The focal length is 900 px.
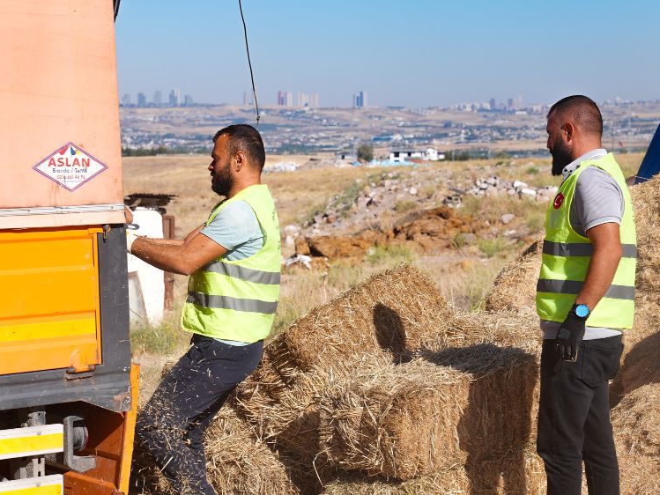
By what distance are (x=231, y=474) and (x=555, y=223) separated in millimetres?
2545

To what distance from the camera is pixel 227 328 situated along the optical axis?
14.8ft

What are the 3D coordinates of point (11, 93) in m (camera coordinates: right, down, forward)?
(-1.32, -0.64, 3.69)

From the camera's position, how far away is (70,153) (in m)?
3.81

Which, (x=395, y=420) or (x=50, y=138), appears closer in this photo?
(x=50, y=138)

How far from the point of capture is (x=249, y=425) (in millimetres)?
5731

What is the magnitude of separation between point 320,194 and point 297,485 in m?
36.7

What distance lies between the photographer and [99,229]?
388 centimetres

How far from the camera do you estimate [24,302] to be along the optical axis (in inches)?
147

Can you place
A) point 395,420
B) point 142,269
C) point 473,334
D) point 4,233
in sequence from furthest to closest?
point 142,269
point 473,334
point 395,420
point 4,233

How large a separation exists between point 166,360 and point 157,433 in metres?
3.50

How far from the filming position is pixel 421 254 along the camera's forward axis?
17232 millimetres

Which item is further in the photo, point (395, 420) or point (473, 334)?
point (473, 334)

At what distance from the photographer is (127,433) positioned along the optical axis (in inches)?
163

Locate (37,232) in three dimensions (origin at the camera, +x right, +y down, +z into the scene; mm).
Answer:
(-1234, -65, 3756)

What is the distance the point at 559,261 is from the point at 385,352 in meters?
1.86

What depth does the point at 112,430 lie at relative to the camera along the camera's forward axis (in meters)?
4.22

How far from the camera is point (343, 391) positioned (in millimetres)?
4920

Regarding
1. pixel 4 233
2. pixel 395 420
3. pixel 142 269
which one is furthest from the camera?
pixel 142 269

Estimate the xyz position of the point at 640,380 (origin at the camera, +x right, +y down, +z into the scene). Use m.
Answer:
(2.06, 0.89, 6.07)

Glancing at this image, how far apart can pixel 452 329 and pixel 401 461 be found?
5.37 feet

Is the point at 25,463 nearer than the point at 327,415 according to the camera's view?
Yes

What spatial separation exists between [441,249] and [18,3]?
1450 cm
